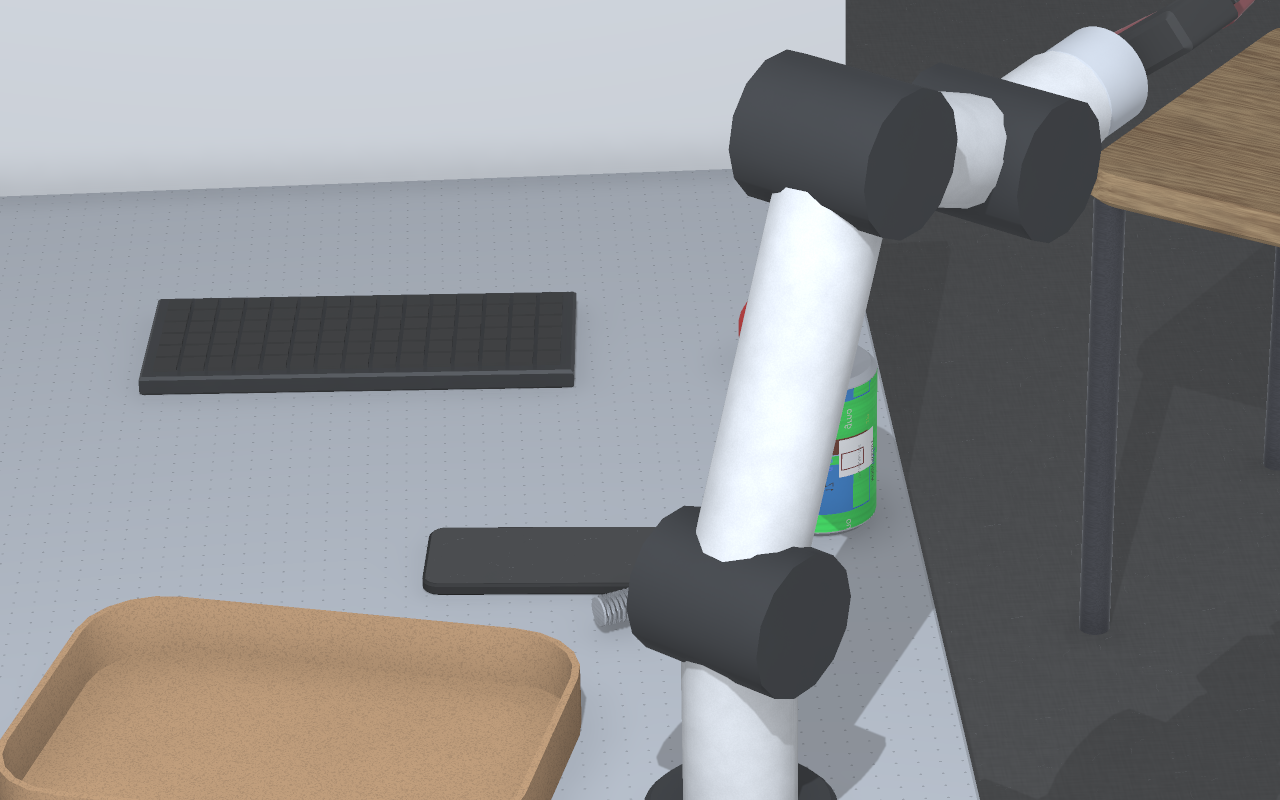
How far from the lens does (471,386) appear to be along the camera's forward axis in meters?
2.765

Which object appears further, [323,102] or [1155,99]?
[1155,99]

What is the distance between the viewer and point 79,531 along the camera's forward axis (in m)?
2.595

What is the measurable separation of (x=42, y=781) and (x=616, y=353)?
0.647m

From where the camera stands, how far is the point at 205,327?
2.825 metres

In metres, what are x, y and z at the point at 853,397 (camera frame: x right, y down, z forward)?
(0.135, -0.002, 2.527)

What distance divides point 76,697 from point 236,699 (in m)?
0.097

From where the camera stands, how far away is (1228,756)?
3.469 meters

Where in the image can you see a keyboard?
(361,343)

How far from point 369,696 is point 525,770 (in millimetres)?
129

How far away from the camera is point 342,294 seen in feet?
9.546

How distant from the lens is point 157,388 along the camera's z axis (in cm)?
276.5

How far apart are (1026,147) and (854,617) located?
401 millimetres

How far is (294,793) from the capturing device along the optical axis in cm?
230.1

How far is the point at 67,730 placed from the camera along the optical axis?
93.23 inches

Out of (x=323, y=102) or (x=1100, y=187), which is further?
(x=1100, y=187)

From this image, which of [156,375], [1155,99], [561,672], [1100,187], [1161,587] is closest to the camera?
[561,672]

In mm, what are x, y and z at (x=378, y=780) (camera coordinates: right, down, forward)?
(-151, 220, 2312)
